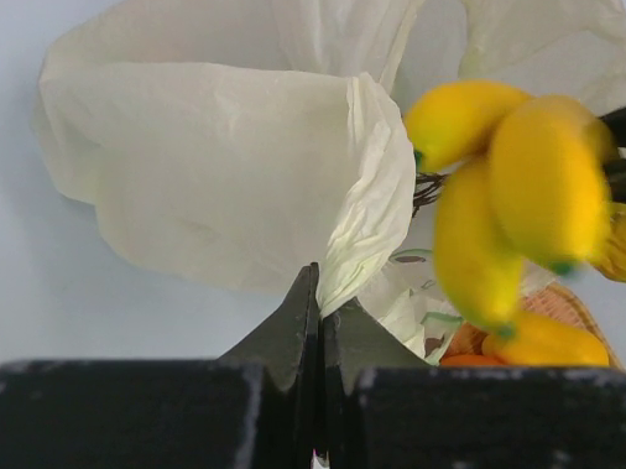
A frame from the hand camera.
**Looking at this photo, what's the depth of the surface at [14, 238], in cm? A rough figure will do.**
Its depth is about 35 cm.

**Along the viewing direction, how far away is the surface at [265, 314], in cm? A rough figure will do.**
It's about 38 cm away.

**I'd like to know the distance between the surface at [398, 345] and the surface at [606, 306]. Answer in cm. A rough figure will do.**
roughly 46 cm

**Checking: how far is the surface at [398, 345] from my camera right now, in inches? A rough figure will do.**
Roughly 4 in from the viewpoint.

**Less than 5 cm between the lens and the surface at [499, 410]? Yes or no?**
yes

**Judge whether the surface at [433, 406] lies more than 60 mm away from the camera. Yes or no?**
no

